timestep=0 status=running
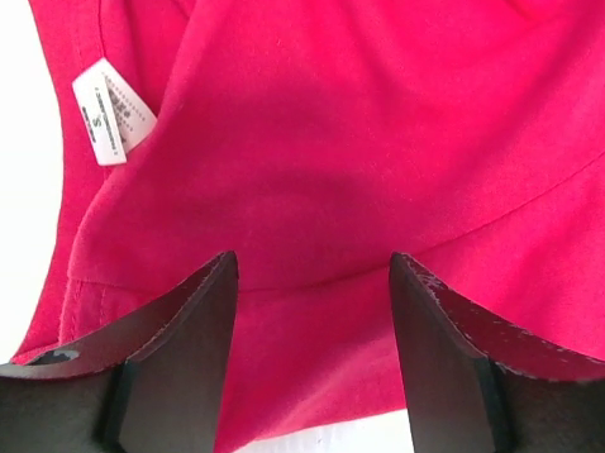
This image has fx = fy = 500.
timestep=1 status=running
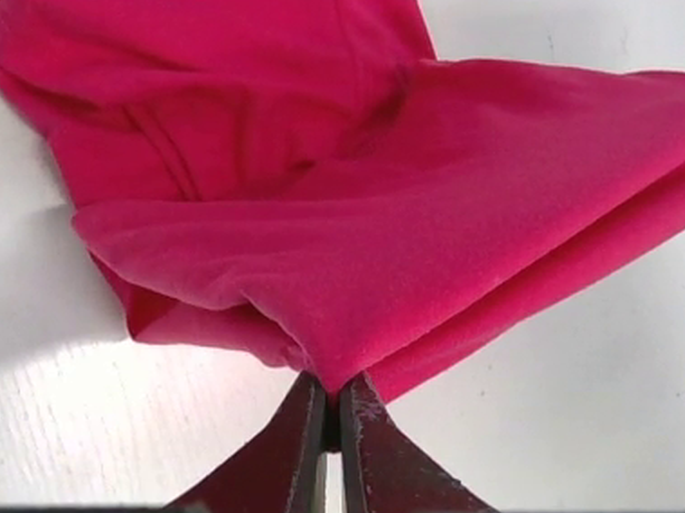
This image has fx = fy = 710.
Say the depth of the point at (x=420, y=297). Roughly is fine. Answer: It's about 17 centimeters away.
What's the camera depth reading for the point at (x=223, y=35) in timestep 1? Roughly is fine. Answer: Its depth is about 32 centimeters.
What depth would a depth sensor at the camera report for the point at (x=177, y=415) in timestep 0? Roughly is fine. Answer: 9 centimeters from the camera.
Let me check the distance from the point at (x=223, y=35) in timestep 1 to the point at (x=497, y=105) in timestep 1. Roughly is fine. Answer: My estimate is 13 centimeters.
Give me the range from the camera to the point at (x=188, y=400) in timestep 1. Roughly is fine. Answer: About 31 centimeters from the camera.
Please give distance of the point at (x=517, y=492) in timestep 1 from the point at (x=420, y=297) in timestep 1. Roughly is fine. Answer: Close to 30 centimeters.
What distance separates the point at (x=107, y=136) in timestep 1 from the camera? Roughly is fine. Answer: 29 centimeters from the camera.
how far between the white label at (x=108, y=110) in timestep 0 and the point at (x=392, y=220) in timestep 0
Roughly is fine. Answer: 10 centimeters
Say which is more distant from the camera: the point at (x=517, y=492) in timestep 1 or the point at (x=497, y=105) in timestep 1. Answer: The point at (x=517, y=492) in timestep 1 is deeper.
